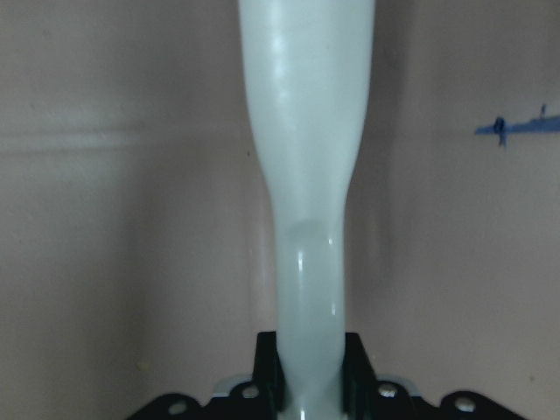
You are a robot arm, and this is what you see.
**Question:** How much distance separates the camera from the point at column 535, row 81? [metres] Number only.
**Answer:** 0.23

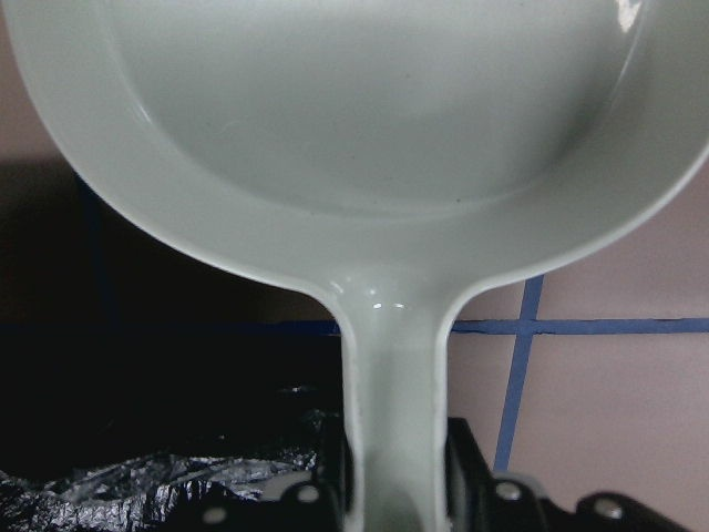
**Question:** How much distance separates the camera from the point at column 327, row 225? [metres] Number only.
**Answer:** 0.19

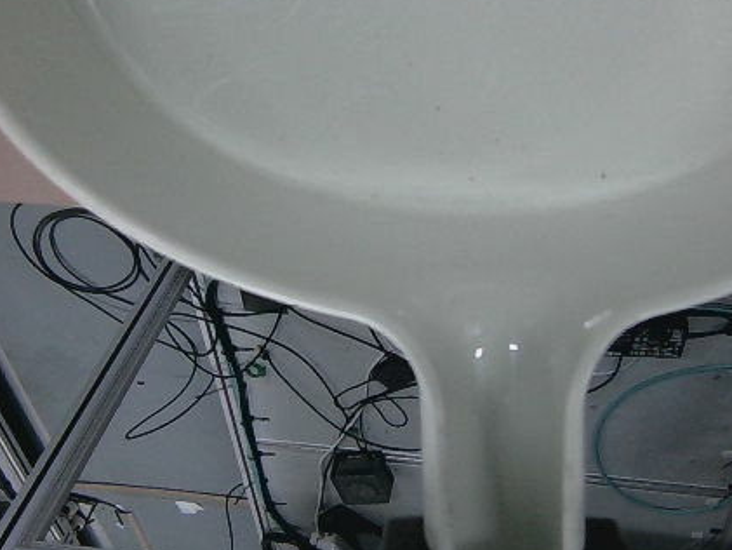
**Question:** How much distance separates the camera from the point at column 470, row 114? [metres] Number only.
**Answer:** 0.20

